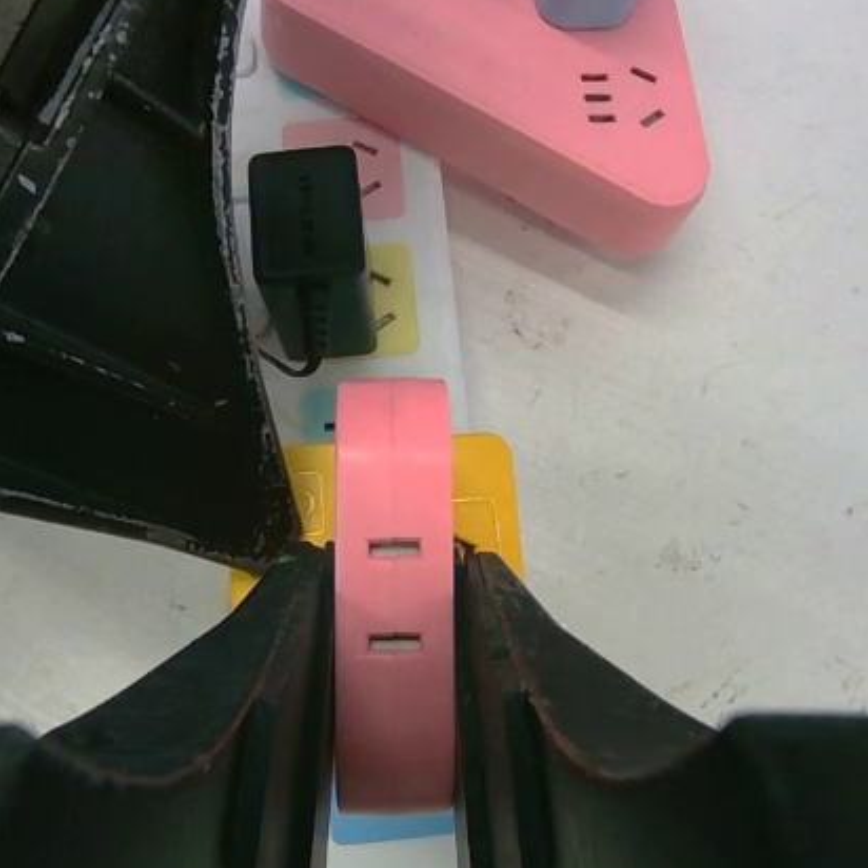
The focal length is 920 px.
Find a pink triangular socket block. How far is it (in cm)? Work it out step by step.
Pixel: (515, 95)
Endpoints: (333, 103), (698, 103)
Span in the image = 698 - 333 = 365 px
Actual span ~ 10.6 cm
Distance from the camera = focal length * actual span / span in the image = 920 * 10.6 / 365 = 26.7 cm
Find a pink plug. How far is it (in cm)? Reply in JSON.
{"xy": [392, 454], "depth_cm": 12.6}
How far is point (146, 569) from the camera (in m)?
0.269
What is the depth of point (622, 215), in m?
0.253
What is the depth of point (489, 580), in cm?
12.3
